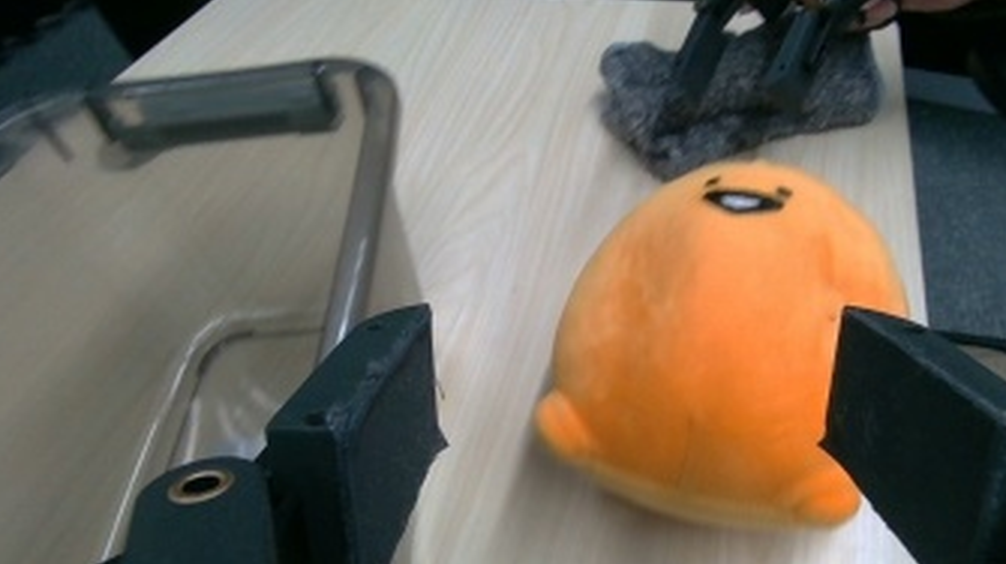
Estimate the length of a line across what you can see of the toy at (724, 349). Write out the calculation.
Real span ≈ 13.3 cm
Opposite edges: (682, 518), (771, 163)
Span in the image = √((771 − 682)² + (518 − 163)²) = 366 px
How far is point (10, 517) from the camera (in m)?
0.23
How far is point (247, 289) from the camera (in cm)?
34.4
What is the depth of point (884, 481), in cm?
9.0
